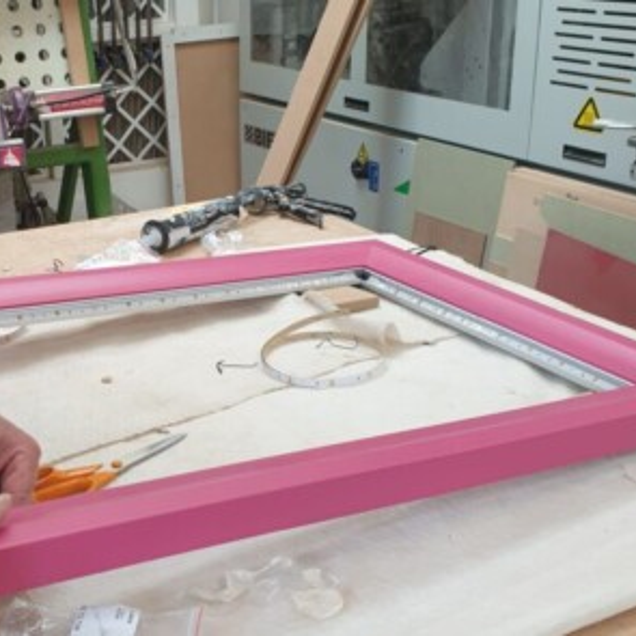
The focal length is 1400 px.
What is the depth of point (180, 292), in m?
1.92
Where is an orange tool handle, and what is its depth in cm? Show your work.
Position in the image: (63, 475)
Edges: (35, 479), (102, 464)
Apparent size = sqrt((102 - 35)^2 + (479 - 464)^2) = 69 px
Actual size ≈ 7.5 cm
Distance = focal length * actual size / apparent size = 1400 * 7.5 / 69 = 152.2 cm
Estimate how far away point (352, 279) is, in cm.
200.6
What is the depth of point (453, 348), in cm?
182.1
